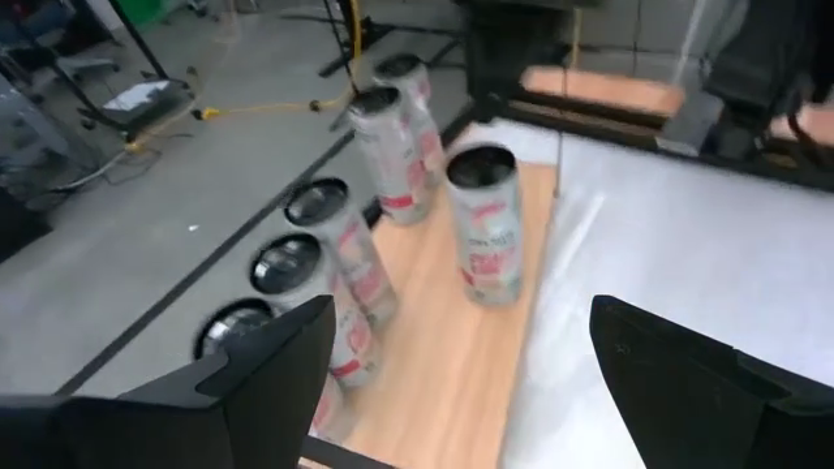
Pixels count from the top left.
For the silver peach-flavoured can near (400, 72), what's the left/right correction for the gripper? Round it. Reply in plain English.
It's 3cm left.
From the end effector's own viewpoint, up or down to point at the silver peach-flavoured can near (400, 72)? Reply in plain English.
Go up to aim at the silver peach-flavoured can near (400, 72).
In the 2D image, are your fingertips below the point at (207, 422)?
No.
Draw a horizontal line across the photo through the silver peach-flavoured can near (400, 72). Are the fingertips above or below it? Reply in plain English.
The fingertips appear below the silver peach-flavoured can near (400, 72) in the photo.
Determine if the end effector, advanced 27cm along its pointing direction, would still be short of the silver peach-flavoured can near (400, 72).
yes
